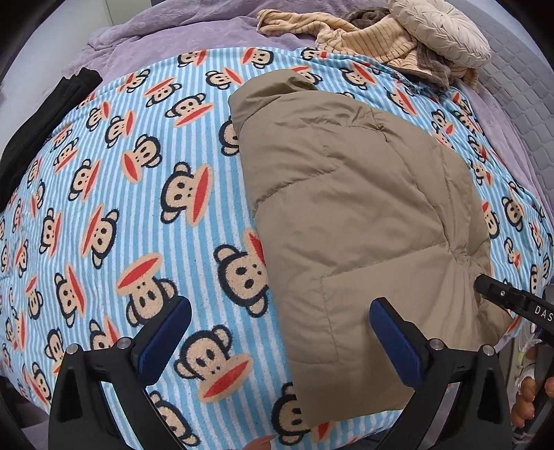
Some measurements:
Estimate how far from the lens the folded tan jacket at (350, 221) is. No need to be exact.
roughly 138 mm
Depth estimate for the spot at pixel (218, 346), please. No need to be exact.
roughly 192 mm
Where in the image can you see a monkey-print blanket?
(114, 193)
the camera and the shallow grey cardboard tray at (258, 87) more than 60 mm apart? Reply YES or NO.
no shallow grey cardboard tray in view
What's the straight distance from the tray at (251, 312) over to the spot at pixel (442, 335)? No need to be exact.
no tray in this image
